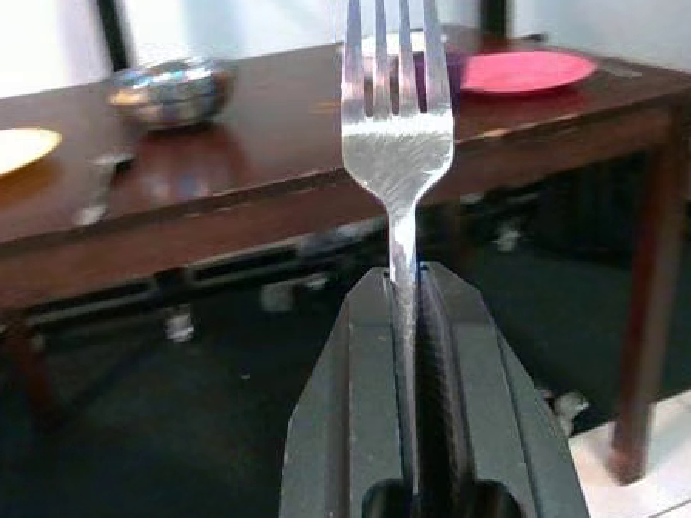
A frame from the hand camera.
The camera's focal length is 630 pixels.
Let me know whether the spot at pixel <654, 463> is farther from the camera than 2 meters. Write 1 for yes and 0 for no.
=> 0
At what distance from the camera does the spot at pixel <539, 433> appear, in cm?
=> 7.6
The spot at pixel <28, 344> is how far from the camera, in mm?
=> 1170
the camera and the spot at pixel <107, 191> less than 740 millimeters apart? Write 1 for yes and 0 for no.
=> 1
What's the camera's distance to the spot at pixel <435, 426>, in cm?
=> 8.4
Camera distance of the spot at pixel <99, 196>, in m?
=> 0.567
